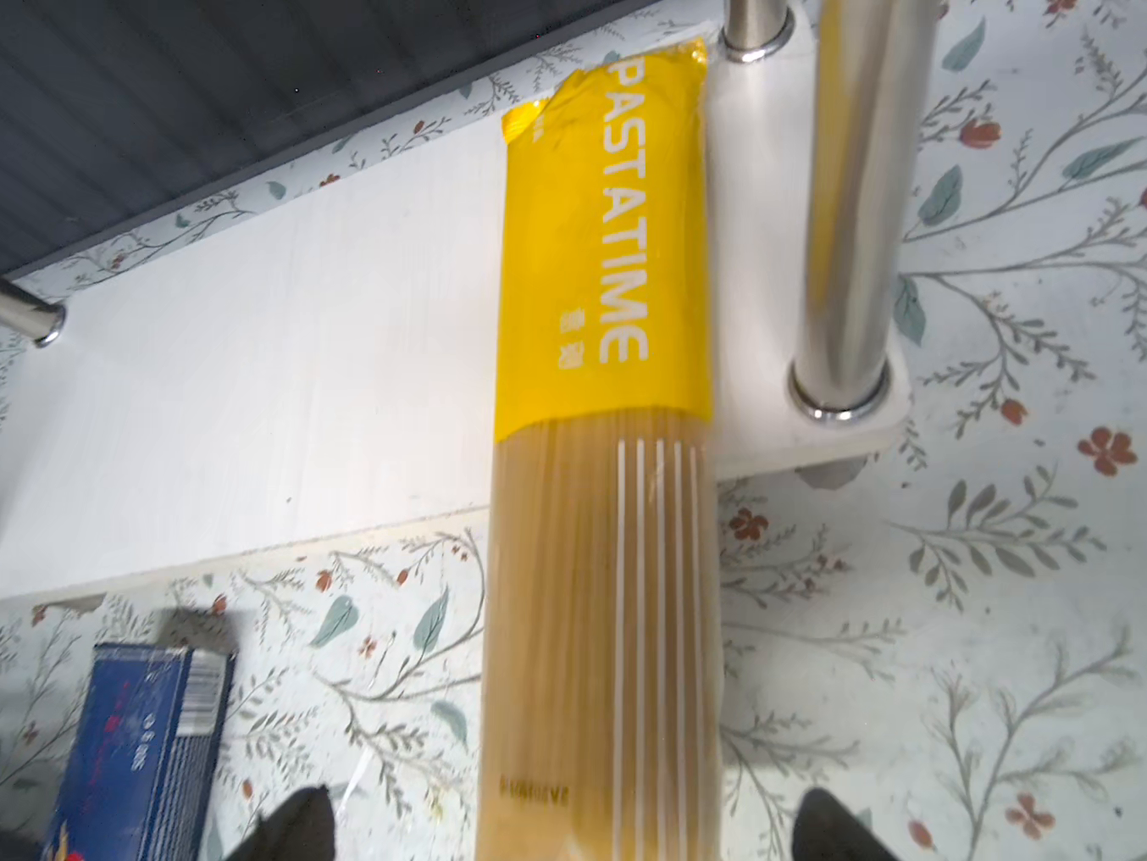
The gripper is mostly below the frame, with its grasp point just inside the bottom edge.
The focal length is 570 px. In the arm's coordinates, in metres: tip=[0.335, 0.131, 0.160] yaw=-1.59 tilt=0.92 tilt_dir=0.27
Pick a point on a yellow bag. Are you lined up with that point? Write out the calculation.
Yellow bag: pixel (600, 757)
Spot straight below the gripper: (631, 797)
Error right in the picture: about -0.007 m
Error up in the picture: about 0.009 m
Picture right, in the arm's axes = (cos(yaw), sin(yaw)) = (cos(-1.59), sin(-1.59)) = (-0.019, -1.000)
Picture up, in the arm's axes = (-sin(yaw), cos(yaw)) = (1.000, -0.019)
Move = error right * picture right + error up * picture up = -0.007 * (-0.019, -1.000) + 0.009 * (1.000, -0.019) = (0.009, 0.007) m
Goal = tip + move = (0.335, 0.131) + (0.009, 0.007) = (0.344, 0.138) m
Distance to move = sqrt(0.009^2 + 0.007^2) = 0.011 m
Lined up (within 0.02 m)? 0.011 < 0.02, so yes
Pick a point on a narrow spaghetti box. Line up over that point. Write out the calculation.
Narrow spaghetti box: pixel (130, 807)
Spot straight below the gripper: (631, 797)
Error right in the picture: about -0.261 m
Error up in the picture: about -0.011 m
Picture right, in the arm's axes = (cos(yaw), sin(yaw)) = (cos(-1.59), sin(-1.59)) = (-0.019, -1.000)
Picture up, in the arm's axes = (-sin(yaw), cos(yaw)) = (1.000, -0.019)
Move = error right * picture right + error up * picture up = -0.261 * (-0.019, -1.000) + (-0.011) * (1.000, -0.019) = (-0.006, 0.261) m
Goal = tip + move = (0.335, 0.131) + (-0.006, 0.261) = (0.329, 0.392) m
Distance to move = sqrt((-0.006)^2 + 0.261^2) = 0.261 m
Lined up before moving (within 0.02 m)? 0.261 >= 0.02, so no
